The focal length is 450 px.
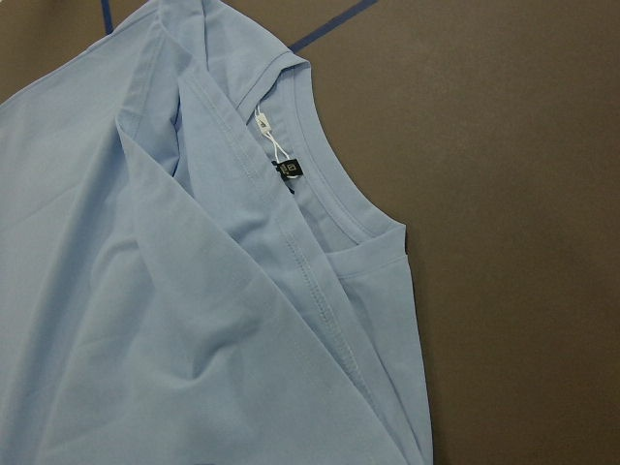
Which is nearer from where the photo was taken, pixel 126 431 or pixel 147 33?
pixel 126 431

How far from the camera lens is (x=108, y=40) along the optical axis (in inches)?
18.64

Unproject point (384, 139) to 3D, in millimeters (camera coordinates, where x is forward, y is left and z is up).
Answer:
(296, -48, 60)

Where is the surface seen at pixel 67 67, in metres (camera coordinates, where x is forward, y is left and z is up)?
(0.485, 0.265, 0.178)

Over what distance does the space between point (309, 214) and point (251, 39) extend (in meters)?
0.183

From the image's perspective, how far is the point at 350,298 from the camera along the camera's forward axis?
26.4cm

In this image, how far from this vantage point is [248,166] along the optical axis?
0.329 metres

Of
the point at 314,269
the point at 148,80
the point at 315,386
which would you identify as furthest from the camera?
the point at 148,80

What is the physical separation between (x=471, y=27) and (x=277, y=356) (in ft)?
0.820

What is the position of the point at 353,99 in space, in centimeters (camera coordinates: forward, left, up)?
(31.9, -3.0, 9.4)

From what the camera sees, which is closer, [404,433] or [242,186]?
[404,433]

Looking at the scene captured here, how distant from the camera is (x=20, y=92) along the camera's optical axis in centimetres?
50.3

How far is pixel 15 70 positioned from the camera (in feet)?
1.745

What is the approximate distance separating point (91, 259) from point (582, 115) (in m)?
0.358

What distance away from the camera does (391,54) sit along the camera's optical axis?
1.047ft

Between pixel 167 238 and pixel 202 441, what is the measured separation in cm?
13.4

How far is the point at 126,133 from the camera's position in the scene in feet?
1.228

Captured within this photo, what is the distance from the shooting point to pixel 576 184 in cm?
23.9

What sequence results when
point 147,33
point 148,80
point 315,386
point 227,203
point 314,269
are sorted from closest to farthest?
point 315,386 → point 314,269 → point 227,203 → point 148,80 → point 147,33

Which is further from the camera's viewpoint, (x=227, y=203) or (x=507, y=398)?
(x=227, y=203)

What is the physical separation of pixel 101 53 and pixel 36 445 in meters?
0.373

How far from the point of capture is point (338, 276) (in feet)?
0.892

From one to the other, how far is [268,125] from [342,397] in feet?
0.663
